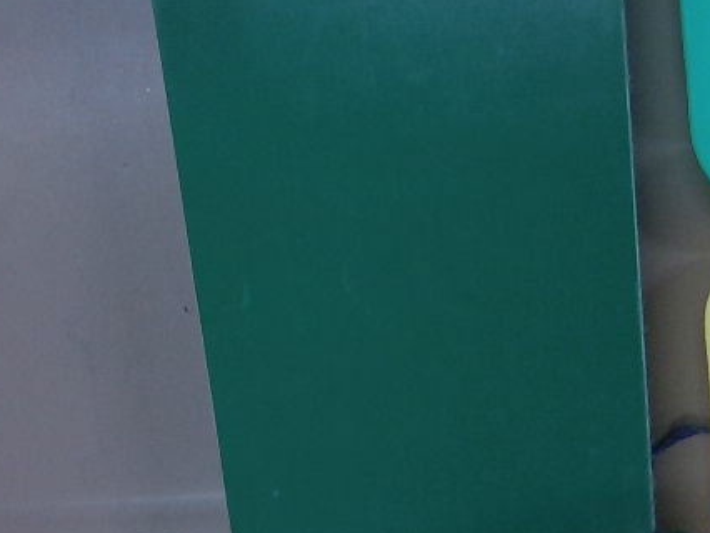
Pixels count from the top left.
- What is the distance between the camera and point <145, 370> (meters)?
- It's roughly 0.349m from the lens.
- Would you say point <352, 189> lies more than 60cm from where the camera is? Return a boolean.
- False
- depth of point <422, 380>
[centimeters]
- Somewhere near 26.2cm.
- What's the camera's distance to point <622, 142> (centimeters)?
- Depth: 24.2cm.
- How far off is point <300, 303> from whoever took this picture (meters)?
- Point <300, 303> sits about 0.262m away.
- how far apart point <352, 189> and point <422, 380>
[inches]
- They're about 2.7in apart.
